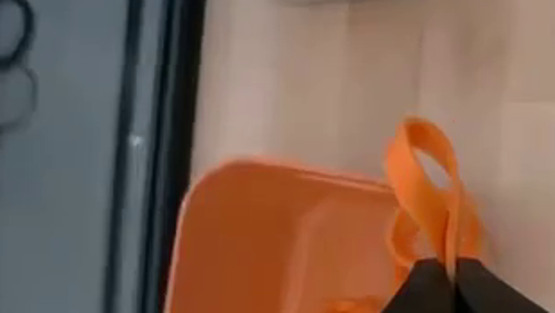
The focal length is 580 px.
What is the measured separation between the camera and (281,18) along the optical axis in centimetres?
36.4

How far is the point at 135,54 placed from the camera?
1.809m

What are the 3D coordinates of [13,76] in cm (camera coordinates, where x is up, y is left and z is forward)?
(26.1, 85.9, 217.7)

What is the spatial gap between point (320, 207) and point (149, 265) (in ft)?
0.422

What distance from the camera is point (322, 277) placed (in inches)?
12.76

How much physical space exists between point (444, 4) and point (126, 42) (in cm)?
164.1

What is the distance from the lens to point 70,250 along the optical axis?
6.293ft

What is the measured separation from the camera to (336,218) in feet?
1.055

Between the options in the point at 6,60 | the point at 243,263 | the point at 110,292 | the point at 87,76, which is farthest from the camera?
the point at 6,60

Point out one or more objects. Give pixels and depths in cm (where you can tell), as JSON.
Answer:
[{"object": "orange rubber band", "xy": [428, 187]}, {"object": "orange basket", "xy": [277, 286], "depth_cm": 33.0}]

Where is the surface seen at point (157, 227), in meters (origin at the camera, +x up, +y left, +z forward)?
(-0.045, 0.073, 0.388)

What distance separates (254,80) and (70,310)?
172.0 centimetres

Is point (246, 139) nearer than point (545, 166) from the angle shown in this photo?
No

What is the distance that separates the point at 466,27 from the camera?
28.8 cm

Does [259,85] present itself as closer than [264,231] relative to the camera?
No

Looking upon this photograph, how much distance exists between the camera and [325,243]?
12.78 inches

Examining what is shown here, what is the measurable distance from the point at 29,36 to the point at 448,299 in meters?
2.251

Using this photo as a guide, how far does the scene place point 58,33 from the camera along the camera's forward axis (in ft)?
6.707
